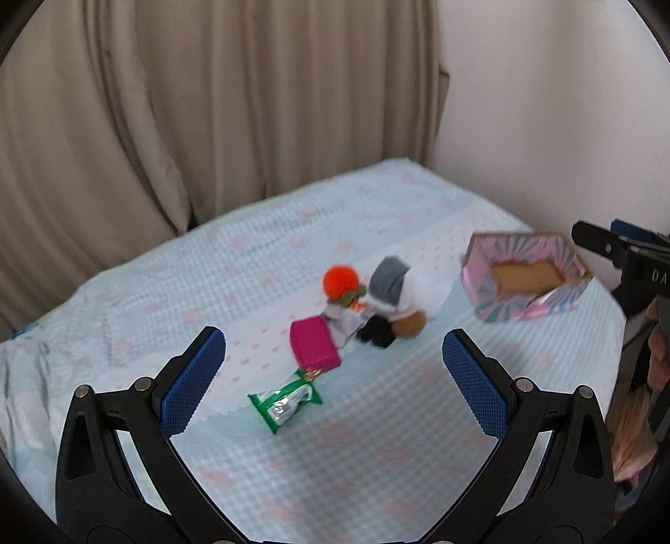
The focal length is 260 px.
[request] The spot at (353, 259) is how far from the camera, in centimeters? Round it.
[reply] approx. 63 centimeters
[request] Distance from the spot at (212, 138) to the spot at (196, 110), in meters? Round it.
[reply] approx. 0.11 meters
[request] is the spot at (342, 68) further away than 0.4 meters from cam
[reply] yes
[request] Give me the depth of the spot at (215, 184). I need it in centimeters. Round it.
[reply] approx. 74 centimeters
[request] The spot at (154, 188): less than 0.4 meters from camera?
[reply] no
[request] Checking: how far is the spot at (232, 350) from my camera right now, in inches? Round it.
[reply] approx. 18 inches
